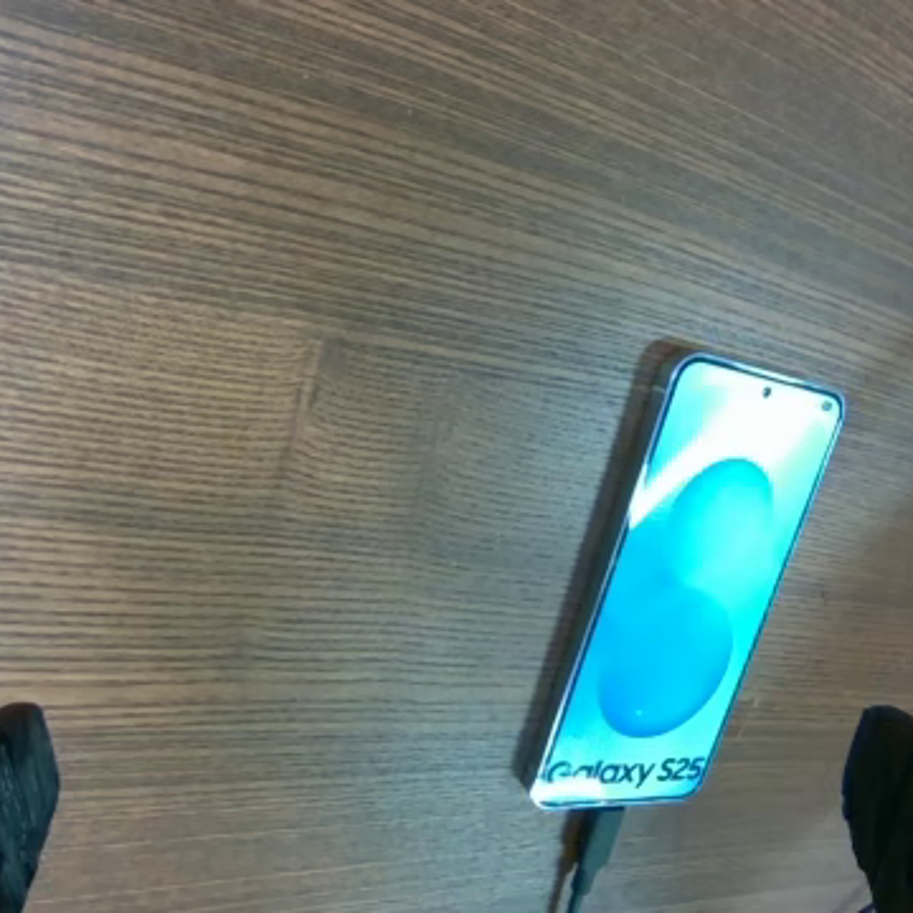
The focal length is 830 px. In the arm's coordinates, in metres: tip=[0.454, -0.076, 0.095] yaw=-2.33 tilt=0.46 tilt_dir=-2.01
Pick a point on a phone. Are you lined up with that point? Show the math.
Phone: at (744, 427)
Spot straight below the gripper: (258, 473)
Gap right in the picture ≈ 0.135 m
Gap up in the picture ≈ -0.001 m
Picture right, in the arm's axes = (cos(yaw), sin(yaw)) = (cos(-2.33), sin(-2.33)) = (-0.688, -0.725)
Picture up, in the arm's axes = (-sin(yaw), cos(yaw)) = (0.725, -0.688)
Move = gap right × picture right + gap up × picture up = 0.135 × (-0.688, -0.725) + (-0.001) × (0.725, -0.688) = (-0.094, -0.097) m
New position = tip + move = (0.454, -0.076) + (-0.094, -0.097) = (0.360, -0.173) m
Length of the move = √((-0.094)² + (-0.097)²) = 0.135 m
Lined up (within 0.02 m)? 0.135 ≥ 0.02, so no
